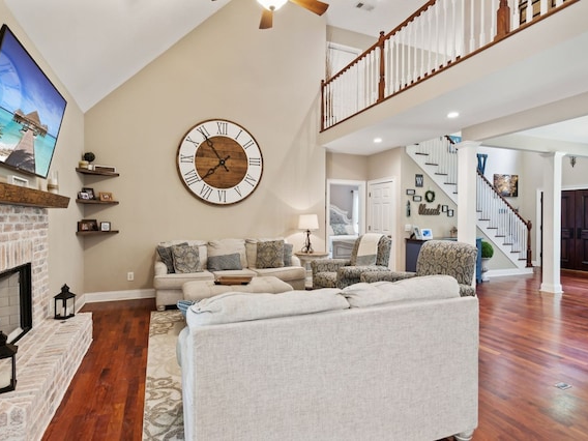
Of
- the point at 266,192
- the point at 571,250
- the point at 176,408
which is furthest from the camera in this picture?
the point at 571,250

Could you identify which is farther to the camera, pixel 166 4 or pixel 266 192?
pixel 266 192

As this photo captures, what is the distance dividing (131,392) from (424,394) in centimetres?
190

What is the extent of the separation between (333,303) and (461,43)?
3.47m

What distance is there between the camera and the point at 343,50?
6.95 m

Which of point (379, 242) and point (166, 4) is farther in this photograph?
point (379, 242)

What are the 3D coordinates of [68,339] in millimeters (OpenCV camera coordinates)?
(-1706, 897, 2570)

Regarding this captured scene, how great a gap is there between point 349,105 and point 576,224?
6.25m

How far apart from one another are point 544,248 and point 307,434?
6207 millimetres

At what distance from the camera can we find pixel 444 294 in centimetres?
183

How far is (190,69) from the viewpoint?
5371mm

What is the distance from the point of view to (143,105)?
16.7 ft

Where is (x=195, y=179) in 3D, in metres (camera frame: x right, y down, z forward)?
(-1.55, -0.64, 5.36)

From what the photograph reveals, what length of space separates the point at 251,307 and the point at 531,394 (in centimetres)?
217

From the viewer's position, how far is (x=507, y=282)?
6.77 m

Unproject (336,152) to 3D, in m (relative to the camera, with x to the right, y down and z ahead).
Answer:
(0.85, -1.36, 6.96)

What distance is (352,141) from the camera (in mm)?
5983

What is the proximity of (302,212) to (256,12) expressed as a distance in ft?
11.3

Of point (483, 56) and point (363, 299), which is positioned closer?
point (363, 299)

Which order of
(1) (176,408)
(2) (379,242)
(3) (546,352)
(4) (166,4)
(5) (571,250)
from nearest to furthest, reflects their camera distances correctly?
1. (1) (176,408)
2. (3) (546,352)
3. (4) (166,4)
4. (2) (379,242)
5. (5) (571,250)

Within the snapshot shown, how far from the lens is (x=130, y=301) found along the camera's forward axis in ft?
16.1

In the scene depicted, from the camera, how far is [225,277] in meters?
4.18

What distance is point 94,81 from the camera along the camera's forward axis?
4169 mm
